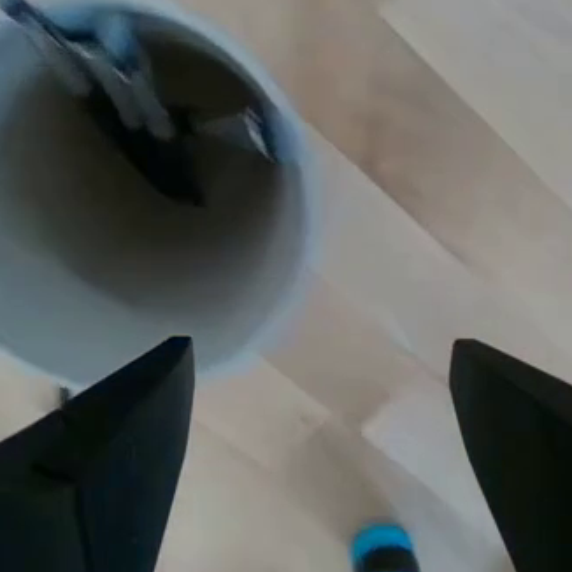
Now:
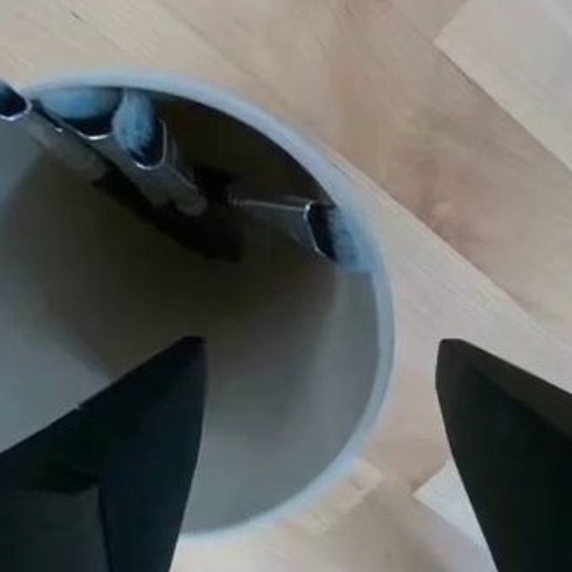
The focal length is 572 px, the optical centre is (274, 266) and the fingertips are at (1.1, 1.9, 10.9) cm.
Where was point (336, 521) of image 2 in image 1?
[284, 455]
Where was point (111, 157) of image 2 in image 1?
[97, 73]
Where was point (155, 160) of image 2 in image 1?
[134, 72]
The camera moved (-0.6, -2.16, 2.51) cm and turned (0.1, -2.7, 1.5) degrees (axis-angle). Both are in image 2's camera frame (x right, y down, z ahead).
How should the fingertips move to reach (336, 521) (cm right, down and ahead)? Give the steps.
In image 1: (284, 455)
Lens distortion: small
Without the rotation = (284, 455) rotated by (-0.1, 2.7, -1.5) degrees = (316, 456)
Shift in y = 456 - 521 = -65 px
Pixels from centre = 456 - 266 = 190 px
Depth = (focal length × move down - pixels from centre × move ahead) / shift = (572 × (-2.16) - 190 × 2.51) / (-65) = (-1235.52 - 476.9) / (-65) = -1712.42 / (-65) = 26.3 cm
Right of the camera = (x - centre x) × depth / focal length = (336 - 274) × 26.3 / 572 = 2.9 cm
Down from the camera = (y - centre y) × depth / focal length = (521 - 266) × 26.3 / 572 = 11.7 cm
Offset = (right, down, depth) - fingertips = (2.9, 11.7, 26.3) - (1.1, 1.9, 10.9) = (1.8, 9.8, 15.4) cm
Between the fingers? no
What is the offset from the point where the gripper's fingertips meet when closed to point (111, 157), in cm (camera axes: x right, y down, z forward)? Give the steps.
In image 1: (97, 73)
Lens distortion: small
Without the rotation = (97, 73) rotated by (-0.1, 2.7, -1.5) degrees = (121, 81)
Shift in y = 81 - 157 = -76 px
Pixels from centre = 81 - 266 = -185 px
Depth = (focal length × move down - pixels from centre × move ahead) / shift = (572 × (-2.16) - (-185) × 2.51) / (-76) = (-1235.52 - (-464.35)) / (-76) = -771.17 / (-76) = 10.1 cm
Right of the camera = (x - centre x) × depth / focal length = (111 - 274) × 10.1 / 572 = -2.9 cm
Down from the camera = (y - centre y) × depth / focal length = (157 - 266) × 10.1 / 572 = -1.9 cm
Offset = (right, down, depth) - fingertips = (-2.9, -1.9, 10.1) - (1.1, 1.9, 10.9) = (-4.0, -3.8, -0.8) cm
Between the fingers? no
